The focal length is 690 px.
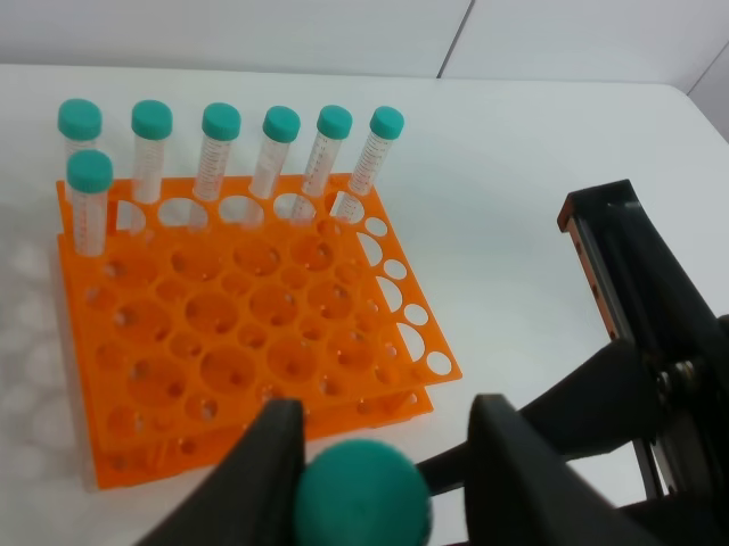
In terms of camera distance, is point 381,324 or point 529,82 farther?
point 529,82

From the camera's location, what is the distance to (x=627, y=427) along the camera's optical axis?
6.92 inches

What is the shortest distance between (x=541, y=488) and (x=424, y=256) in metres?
0.459

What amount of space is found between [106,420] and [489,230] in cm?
36.5

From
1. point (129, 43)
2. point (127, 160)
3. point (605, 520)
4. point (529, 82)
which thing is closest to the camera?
point (605, 520)

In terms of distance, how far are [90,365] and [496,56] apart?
1.754 ft

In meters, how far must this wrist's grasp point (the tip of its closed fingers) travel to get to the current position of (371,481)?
0.020

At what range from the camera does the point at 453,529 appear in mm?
417

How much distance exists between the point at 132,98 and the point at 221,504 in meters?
0.512

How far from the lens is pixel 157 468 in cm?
36.7

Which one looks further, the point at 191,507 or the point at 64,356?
the point at 64,356

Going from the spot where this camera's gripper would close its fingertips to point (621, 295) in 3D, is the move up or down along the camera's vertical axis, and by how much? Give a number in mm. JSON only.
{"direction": "up", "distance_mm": 25}

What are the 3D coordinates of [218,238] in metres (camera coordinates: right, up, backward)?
(-0.092, 0.023, -0.420)

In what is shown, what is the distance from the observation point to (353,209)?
1.579 ft

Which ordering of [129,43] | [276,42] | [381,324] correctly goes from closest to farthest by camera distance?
[381,324] < [129,43] < [276,42]

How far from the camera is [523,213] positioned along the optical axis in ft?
2.043

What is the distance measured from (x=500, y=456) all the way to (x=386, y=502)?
0.060 ft

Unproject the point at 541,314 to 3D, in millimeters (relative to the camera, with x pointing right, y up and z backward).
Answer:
(137, -30, -552)

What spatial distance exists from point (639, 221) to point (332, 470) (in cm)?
12.7

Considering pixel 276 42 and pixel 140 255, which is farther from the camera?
pixel 276 42

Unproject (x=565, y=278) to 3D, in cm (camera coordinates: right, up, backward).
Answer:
(16.7, -0.1, -58.9)

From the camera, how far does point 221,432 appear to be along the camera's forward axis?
37.1 centimetres

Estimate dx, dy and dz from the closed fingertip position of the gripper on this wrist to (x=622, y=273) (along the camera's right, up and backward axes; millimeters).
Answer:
(66, 31, -66)

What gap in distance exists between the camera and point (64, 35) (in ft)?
1.725

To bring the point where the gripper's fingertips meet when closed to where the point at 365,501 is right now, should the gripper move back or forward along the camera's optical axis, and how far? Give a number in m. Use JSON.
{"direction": "back", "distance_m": 0.022}

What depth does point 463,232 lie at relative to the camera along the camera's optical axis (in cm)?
57.9

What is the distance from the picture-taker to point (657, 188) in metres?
0.725
